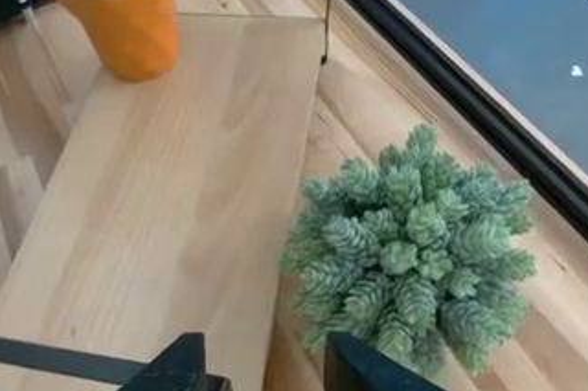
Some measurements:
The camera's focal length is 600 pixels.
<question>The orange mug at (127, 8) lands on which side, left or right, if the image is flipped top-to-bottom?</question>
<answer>left</answer>
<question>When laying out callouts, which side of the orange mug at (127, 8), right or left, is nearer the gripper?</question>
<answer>right</answer>
